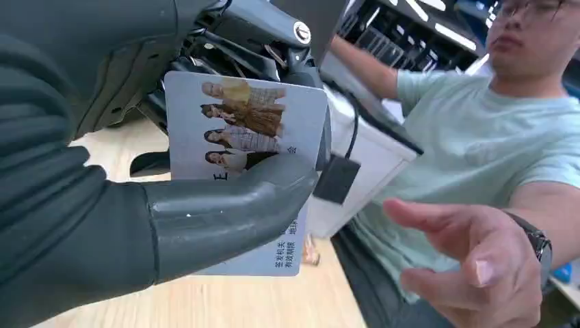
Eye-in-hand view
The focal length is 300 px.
**Measure the straight-line distance from pixel (317, 239) to pixel (393, 160). Give it in mm.**
I get 231 millimetres.

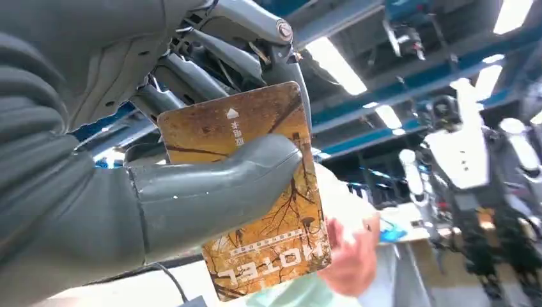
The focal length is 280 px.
**Measure the straight-line distance from pixel (525, 254) to pixel (509, 247). Give it in mm.**
I get 79 millimetres.

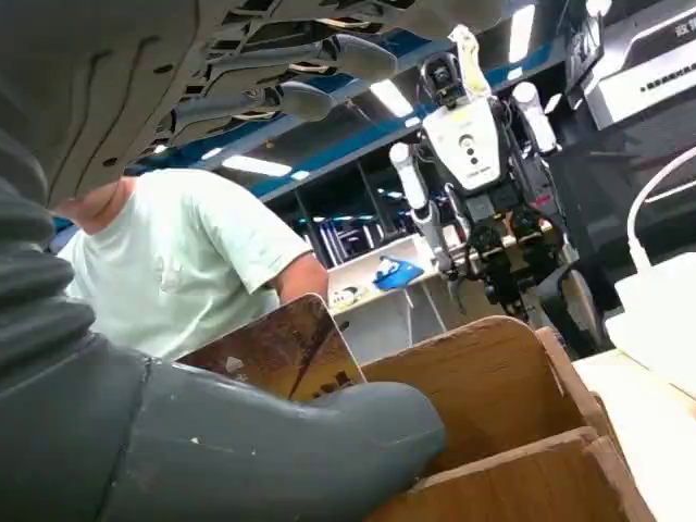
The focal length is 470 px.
**Measure the straight-line distance from pixel (431, 202) to pixel (491, 234). Give it in mm.**
I get 331 millimetres.

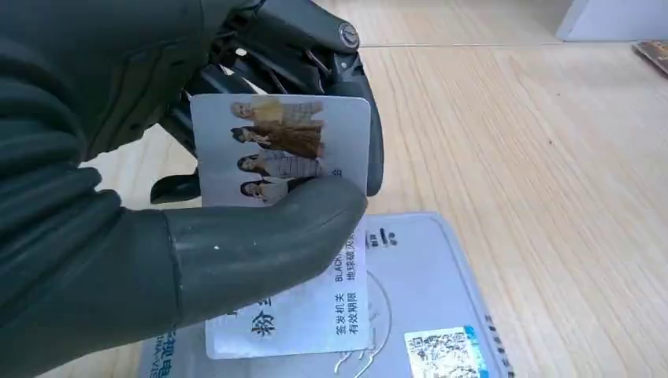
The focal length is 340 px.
**Measure the straight-line distance from pixel (636, 138) to pixel (617, 150). Give it in mm.**
I get 25 millimetres.

